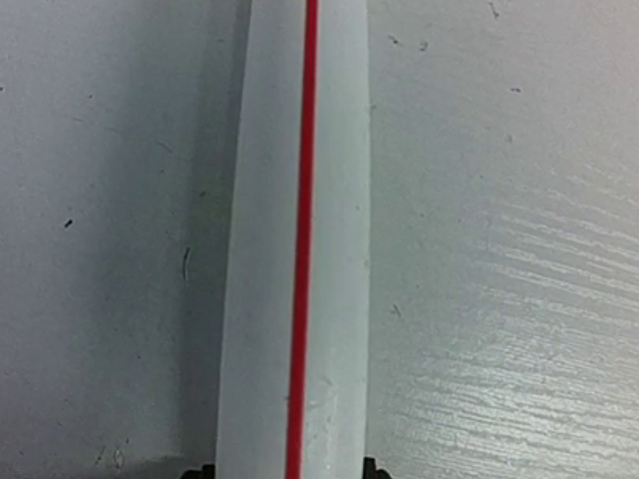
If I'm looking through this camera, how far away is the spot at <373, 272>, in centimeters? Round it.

11 centimeters

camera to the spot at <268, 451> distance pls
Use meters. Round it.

0.10 meters

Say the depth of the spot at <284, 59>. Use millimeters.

118 millimeters

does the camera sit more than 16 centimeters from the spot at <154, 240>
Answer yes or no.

no

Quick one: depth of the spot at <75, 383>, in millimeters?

100 millimeters

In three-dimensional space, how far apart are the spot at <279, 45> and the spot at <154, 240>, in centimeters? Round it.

5 centimeters

